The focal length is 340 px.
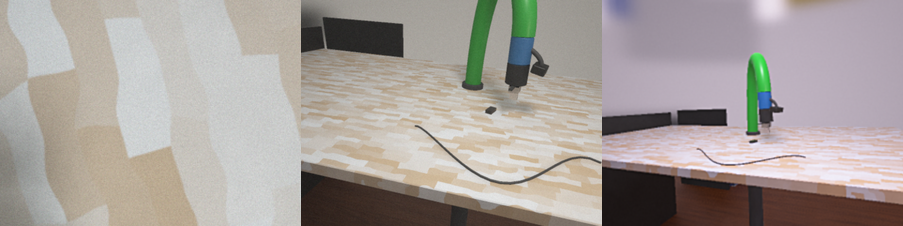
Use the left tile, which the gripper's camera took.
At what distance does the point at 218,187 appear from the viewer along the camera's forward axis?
0.145 metres

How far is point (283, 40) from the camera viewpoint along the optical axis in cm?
14.4

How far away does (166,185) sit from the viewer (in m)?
0.145

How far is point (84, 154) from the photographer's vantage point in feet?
0.470
